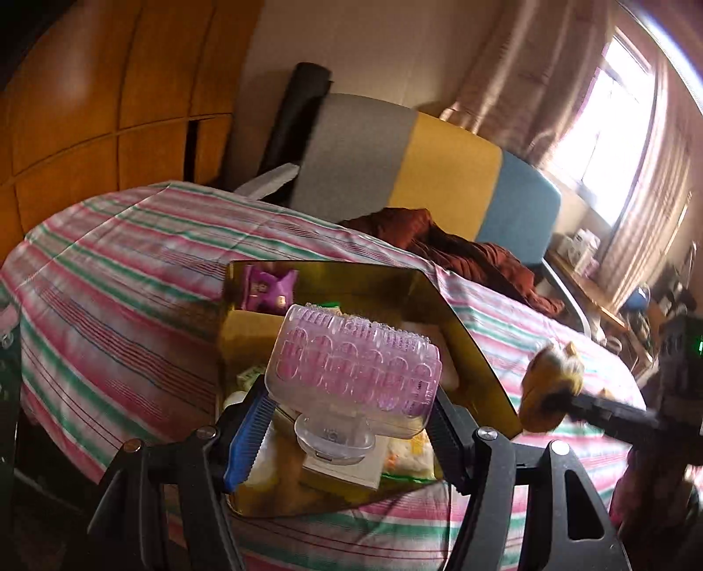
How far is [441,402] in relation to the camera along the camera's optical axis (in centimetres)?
9.3

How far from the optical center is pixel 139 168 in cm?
63.2

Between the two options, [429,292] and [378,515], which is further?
[429,292]

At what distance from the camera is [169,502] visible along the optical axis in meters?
0.138

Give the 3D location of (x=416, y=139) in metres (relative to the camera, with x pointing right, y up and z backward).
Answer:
(0.270, 0.641, -0.864)

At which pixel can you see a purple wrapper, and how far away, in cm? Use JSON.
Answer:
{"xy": [266, 292], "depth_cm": 31.1}

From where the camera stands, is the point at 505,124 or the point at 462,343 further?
the point at 505,124

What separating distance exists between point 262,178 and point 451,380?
0.777 meters

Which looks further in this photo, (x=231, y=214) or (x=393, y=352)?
(x=231, y=214)

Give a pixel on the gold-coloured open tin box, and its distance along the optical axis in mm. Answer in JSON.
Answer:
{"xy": [466, 347], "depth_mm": 307}

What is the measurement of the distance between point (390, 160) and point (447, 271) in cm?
59.8

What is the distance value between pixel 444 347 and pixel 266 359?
0.715 feet

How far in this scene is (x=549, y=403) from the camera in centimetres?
16.2

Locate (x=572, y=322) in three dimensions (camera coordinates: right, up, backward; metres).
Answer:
(0.842, -0.057, -0.742)

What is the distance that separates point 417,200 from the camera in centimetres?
95.9

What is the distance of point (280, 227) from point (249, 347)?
333mm

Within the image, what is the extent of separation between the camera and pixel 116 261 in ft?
1.029

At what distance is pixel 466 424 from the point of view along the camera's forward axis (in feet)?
0.263

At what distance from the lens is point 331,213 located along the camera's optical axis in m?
1.034
